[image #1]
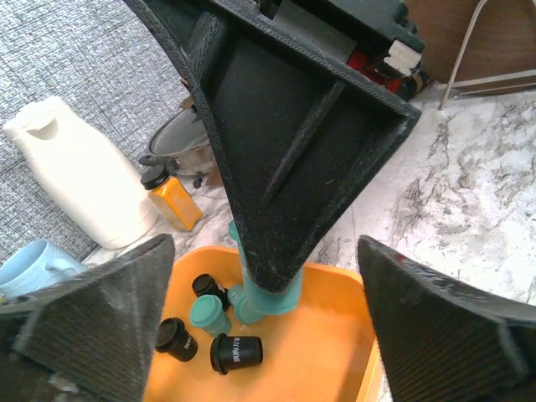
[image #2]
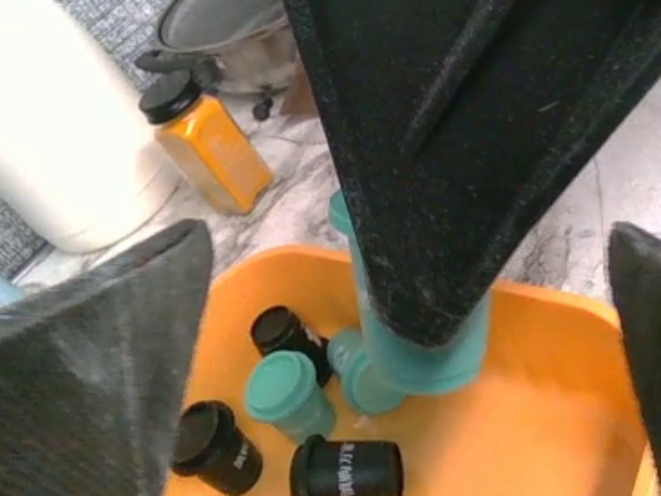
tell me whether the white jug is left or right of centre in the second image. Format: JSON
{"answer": "left"}
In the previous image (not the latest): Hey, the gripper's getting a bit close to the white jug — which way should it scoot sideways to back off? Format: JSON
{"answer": "right"}
